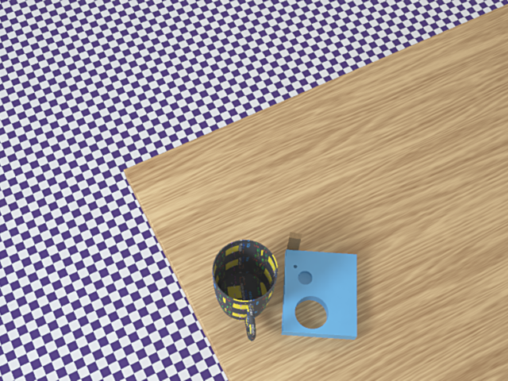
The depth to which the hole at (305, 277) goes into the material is 1 cm.
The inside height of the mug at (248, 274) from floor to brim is 12 cm.
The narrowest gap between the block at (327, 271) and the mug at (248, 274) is 2 cm.
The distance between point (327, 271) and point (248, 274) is 13 cm.
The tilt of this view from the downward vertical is 26 degrees.
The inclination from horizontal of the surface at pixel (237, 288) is 0 degrees.
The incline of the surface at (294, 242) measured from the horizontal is 89 degrees.
